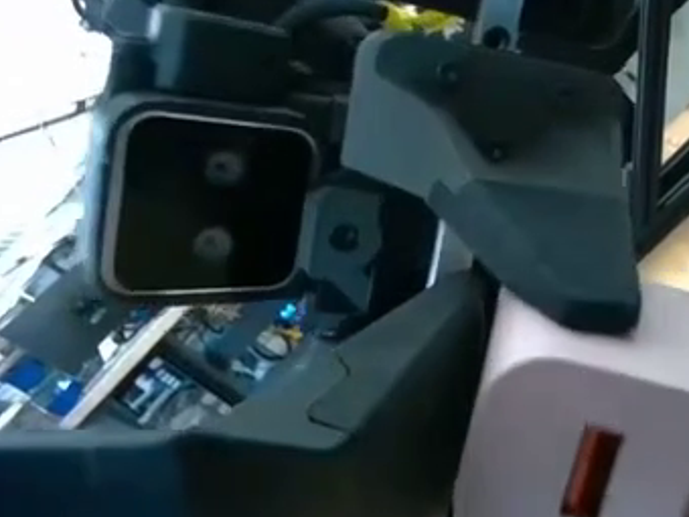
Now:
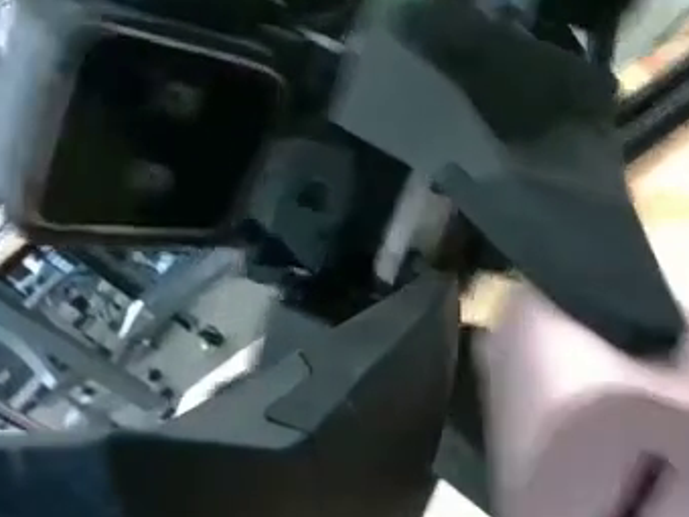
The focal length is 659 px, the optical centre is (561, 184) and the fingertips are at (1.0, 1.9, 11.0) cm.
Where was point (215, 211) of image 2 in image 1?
[280, 271]
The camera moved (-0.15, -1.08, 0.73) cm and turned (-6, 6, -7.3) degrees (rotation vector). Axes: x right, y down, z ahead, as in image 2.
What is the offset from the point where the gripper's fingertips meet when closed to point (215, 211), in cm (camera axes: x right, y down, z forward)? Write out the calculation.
Same point in image 1: (280, 271)
Lens distortion: small
Without the rotation = (280, 271) rotated by (6, -6, 7.3) degrees = (191, 162)
Disparity in y = 162 − 211 = -49 px
Pixels from centre = 162 − 184 = -22 px
Depth = (focal length × move down − pixels from centre × move ahead) ÷ disparity = (659 × (-1.08) − (-22) × 0.73) ÷ (-49) = (-711.72 − (-16.06)) ÷ (-49) = -695.66 ÷ (-49) = 14.2 cm
Right of the camera = (x − centre x) × depth ÷ focal length = (215 − 561) × 14.2 ÷ 659 = -7.5 cm
Down from the camera = (y − centre y) × depth ÷ focal length = (211 − 184) × 14.2 ÷ 659 = 0.6 cm
Offset = (right, down, depth) − fingertips = (-7.5, 0.6, 14.2) − (1.0, 1.9, 11.0) = (-8.5, -1.3, 3.2) cm
Between the fingers? no
